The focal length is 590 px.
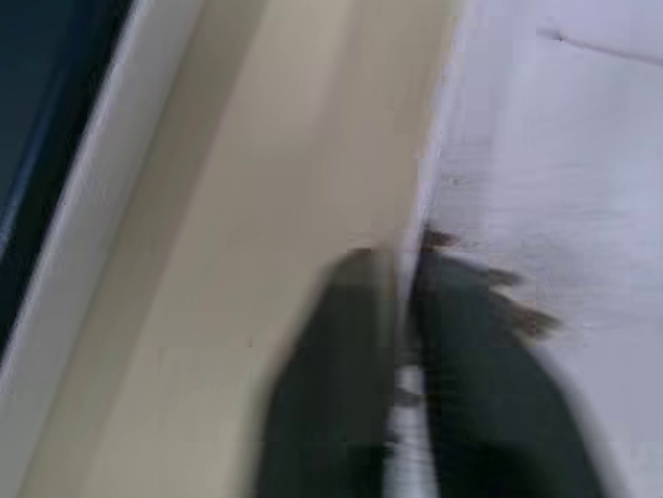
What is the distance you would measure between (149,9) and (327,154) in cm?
4.1

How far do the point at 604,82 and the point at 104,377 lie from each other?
0.113 metres

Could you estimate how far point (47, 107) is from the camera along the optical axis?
0.092 metres

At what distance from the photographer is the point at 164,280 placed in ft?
0.378

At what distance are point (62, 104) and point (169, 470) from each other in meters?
0.070

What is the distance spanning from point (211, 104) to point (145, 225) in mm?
27

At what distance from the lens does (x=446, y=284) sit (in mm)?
83

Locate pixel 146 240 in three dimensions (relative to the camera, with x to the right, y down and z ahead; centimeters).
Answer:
(-3.6, -0.2, 11.5)

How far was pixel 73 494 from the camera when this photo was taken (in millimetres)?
113

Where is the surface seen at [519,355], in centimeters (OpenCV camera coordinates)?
(2.3, 1.3, 7.1)

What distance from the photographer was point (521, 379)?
68 mm

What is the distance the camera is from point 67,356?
0.113m

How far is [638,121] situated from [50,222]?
0.111 m

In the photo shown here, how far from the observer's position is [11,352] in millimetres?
100

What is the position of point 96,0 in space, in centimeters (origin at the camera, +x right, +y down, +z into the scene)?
(-3.8, -4.0, 9.2)

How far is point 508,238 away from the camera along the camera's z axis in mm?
112

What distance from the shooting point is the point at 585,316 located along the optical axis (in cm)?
11.1

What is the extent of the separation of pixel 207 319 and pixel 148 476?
0.032 m
